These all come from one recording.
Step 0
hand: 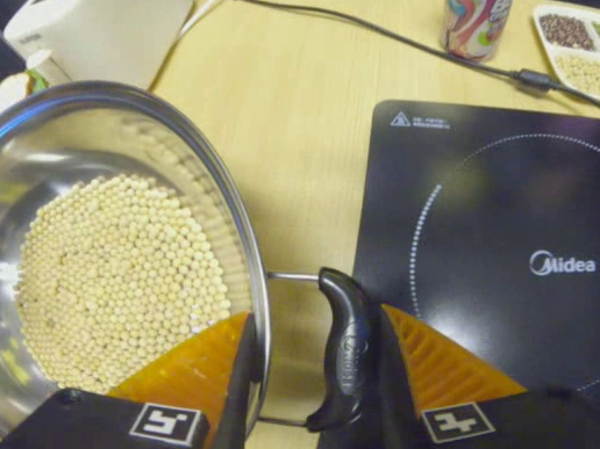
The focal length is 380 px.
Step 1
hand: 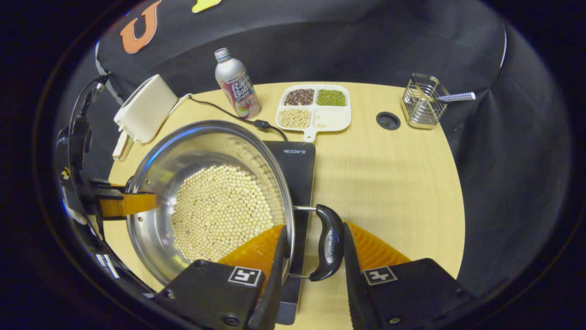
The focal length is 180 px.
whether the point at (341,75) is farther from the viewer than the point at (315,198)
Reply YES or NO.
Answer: YES.
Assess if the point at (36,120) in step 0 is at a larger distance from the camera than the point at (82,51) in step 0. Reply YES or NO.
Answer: NO.
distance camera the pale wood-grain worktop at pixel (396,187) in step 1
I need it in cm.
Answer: 24.8 cm.
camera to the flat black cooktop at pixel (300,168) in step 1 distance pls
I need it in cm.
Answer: 24.8 cm.
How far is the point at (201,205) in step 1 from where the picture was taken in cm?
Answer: 22.6 cm.
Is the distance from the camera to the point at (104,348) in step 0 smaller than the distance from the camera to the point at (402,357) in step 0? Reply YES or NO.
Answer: NO.
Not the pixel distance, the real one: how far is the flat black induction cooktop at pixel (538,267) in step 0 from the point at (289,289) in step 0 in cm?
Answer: 18.0 cm.
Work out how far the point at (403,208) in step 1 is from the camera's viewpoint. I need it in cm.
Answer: 22.8 cm.
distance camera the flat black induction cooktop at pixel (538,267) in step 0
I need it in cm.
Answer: 20.7 cm.
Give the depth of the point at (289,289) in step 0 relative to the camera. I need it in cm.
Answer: 28.4 cm.
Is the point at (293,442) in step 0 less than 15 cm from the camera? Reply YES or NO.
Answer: NO.
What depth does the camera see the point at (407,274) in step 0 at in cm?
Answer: 23.2 cm.
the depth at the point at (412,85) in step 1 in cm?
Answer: 25.3 cm.
